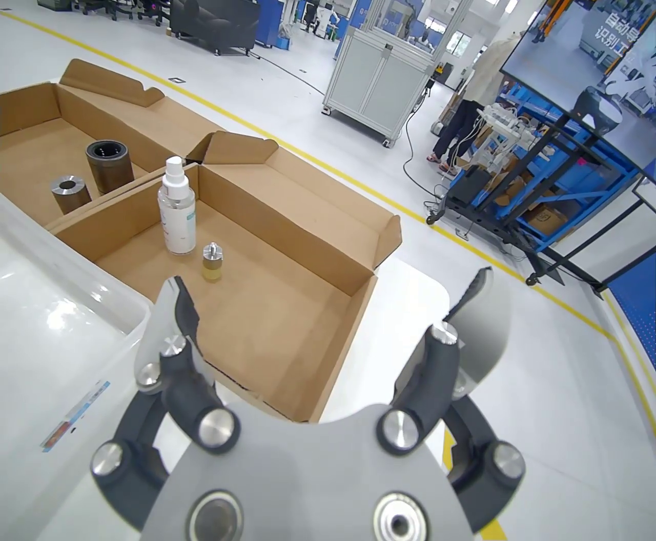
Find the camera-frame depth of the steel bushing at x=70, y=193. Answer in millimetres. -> 292
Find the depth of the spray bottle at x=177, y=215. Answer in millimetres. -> 295
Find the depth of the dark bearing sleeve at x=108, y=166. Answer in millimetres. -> 324
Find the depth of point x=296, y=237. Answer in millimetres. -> 389
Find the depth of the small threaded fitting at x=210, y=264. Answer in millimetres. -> 317
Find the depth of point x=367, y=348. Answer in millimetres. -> 363
